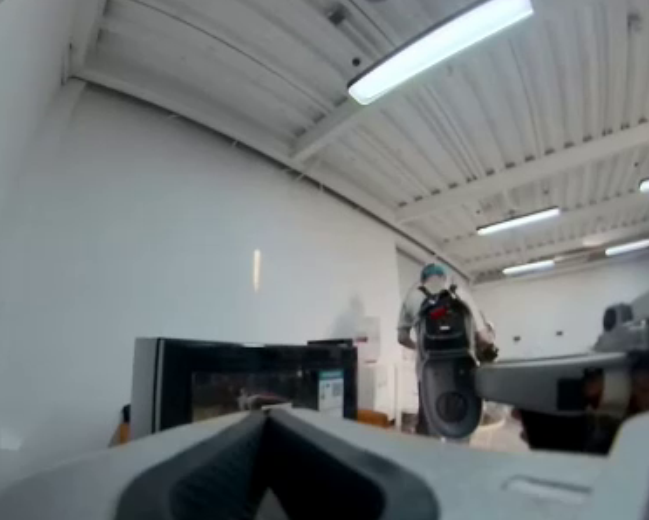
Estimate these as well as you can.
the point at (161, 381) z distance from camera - 0.276 metres
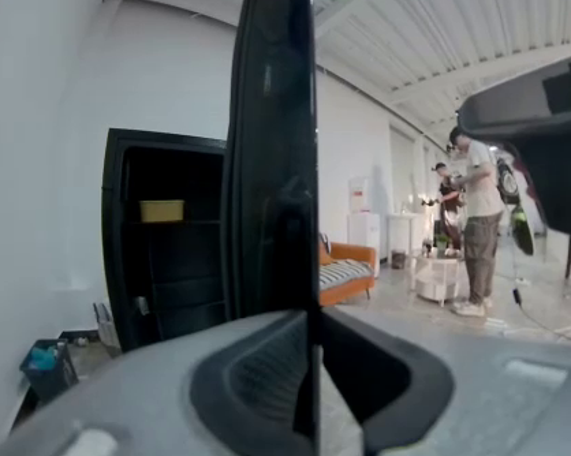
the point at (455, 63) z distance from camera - 1.731 metres
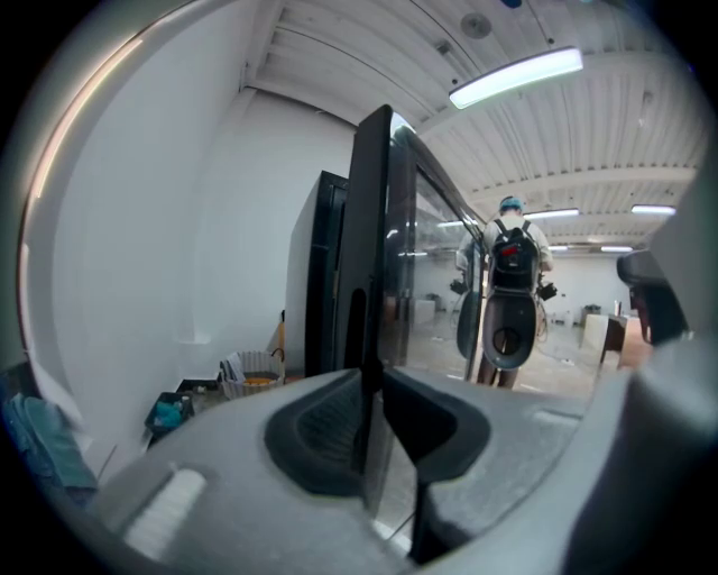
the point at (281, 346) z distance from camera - 1.306 metres
